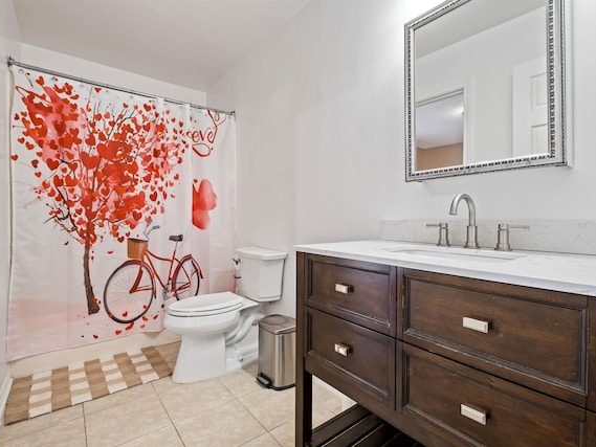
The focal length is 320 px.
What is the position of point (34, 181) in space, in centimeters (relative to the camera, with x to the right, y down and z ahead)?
(-174, -28, 217)

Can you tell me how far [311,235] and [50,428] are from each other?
1719mm

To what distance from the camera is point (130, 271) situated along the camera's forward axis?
2520mm

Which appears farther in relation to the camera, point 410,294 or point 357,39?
point 357,39

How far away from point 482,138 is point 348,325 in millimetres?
899

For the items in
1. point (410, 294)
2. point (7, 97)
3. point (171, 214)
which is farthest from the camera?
point (171, 214)

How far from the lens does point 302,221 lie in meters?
2.20

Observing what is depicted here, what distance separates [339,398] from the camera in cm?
183

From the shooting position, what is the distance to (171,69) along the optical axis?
3019 millimetres

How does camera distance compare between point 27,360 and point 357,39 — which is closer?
point 357,39

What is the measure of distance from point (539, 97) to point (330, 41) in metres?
1.27

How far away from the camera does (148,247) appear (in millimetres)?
2576

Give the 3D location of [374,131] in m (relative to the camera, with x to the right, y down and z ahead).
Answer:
(0.41, -0.49, 1.68)

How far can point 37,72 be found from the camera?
85.4 inches

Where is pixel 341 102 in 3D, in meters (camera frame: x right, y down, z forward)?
(0.26, -0.72, 1.87)

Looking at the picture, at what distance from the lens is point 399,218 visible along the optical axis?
1549 millimetres

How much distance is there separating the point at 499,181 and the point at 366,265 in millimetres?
654

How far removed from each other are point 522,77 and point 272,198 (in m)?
1.74

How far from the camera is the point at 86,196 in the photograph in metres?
2.33

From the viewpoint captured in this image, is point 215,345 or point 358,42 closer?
point 358,42

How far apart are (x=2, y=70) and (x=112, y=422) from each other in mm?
2112

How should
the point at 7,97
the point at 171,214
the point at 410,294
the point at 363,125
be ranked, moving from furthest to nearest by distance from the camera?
the point at 171,214 > the point at 7,97 > the point at 363,125 > the point at 410,294

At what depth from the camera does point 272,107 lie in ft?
8.15
